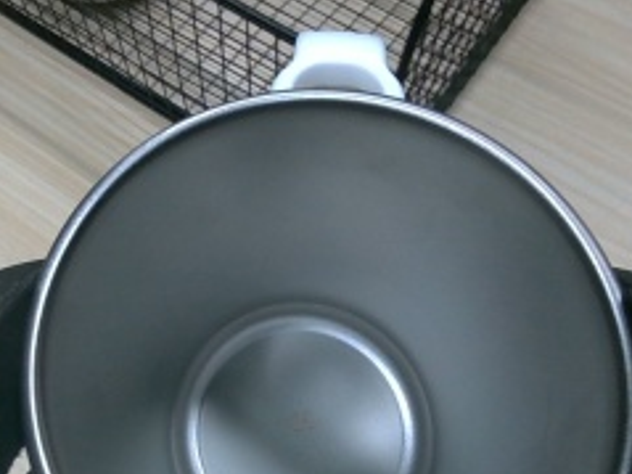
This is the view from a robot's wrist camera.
Query: What's the z-distance of the steel mug located at [323, 356] from the camera in millimetres?
Result: About 118 mm.
Query: depth from camera for pixel [583, 165]
Measure in millimetres.
Result: About 305 mm.
Query: Please report the distance between the lens and pixel [183, 401]. Measure in millimetres.
Result: About 109 mm.
Query: How far is it from pixel [183, 401] over to the steel mug located at [323, 356] in millimetres?
Result: About 30 mm.
Query: What is the Euclidean distance between pixel [501, 358] and pixel [583, 165] in millimetres?
Result: About 238 mm.
